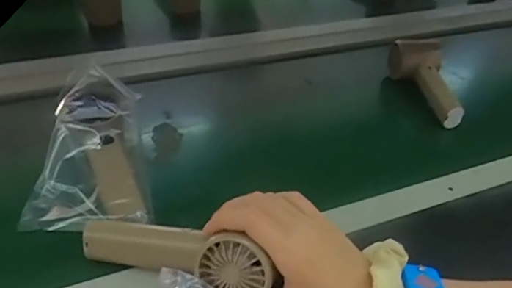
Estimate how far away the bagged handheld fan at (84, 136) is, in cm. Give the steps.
Edge pixels: (81, 66), (81, 231)
Actual size ≈ 15.7 cm
Size in the image = 231 - 66 = 165 px
Focal length ≈ 460 px
Depth = focal length * actual size / size in the image = 460 * 15.7 / 165 = 43.8 cm
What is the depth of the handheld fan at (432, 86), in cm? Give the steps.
Edge pixels: (414, 39), (445, 128)
Actual size ≈ 12.1 cm
Size in the image = sqrt((445 - 414)^2 + (128 - 39)^2) = 94 px
Depth = focal length * actual size / size in the image = 460 * 12.1 / 94 = 59.2 cm
